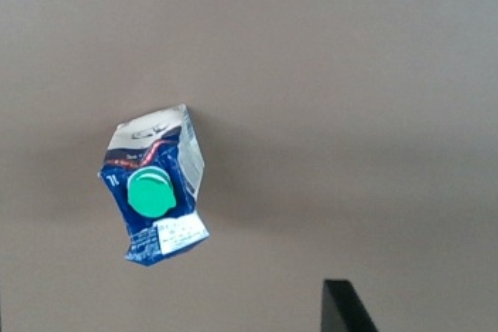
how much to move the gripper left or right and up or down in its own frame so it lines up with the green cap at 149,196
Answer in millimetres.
In gripper coordinates, pointing the fingers straight at the green cap at 149,196 calls for a shift of 24 mm left and 37 mm down.
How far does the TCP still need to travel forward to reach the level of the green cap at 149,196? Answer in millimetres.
To be level with the green cap at 149,196, the gripper must still advance 214 mm.
